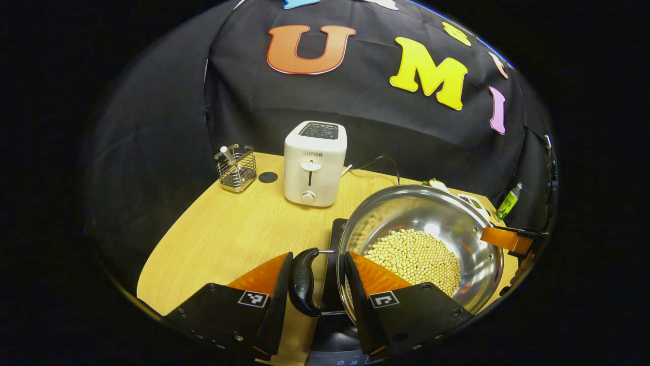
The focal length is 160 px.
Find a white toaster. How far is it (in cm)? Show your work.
Position in the image: (317, 140)
Edge pixels: (284, 159), (342, 166)
Size in the image = sqrt((342 - 284)^2 + (166 - 159)^2) = 58 px
Actual size ≈ 10.9 cm
Distance from the camera = focal length * actual size / size in the image = 160 * 10.9 / 58 = 30.1 cm
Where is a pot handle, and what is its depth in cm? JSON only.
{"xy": [301, 273], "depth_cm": 10.6}
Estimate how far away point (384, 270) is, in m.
0.102
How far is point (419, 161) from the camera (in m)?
0.566
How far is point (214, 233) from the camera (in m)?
0.244
